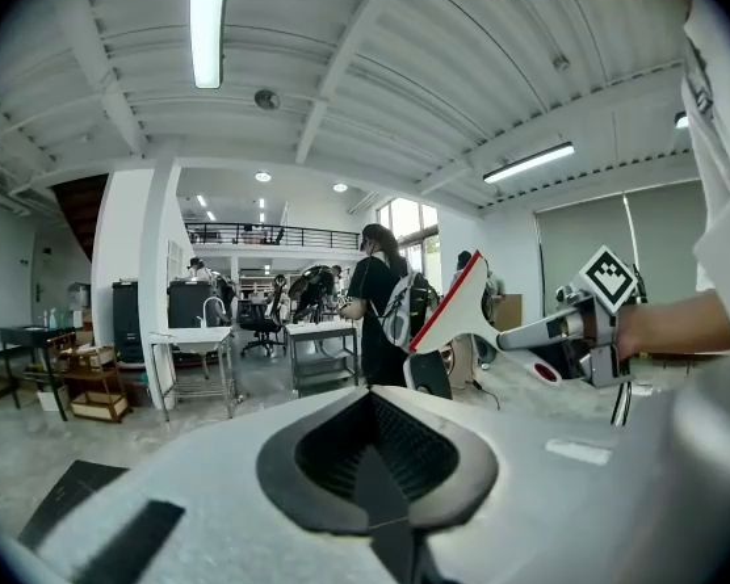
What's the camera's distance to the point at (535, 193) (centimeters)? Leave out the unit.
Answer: 284.7
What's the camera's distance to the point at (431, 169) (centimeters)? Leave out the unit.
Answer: 260.0
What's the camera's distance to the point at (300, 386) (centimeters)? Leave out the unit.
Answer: 208.8
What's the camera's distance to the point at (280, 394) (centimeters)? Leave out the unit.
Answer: 200.5
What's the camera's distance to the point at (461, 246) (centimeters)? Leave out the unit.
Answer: 449.6
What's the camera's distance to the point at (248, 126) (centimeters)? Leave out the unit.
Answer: 155.7
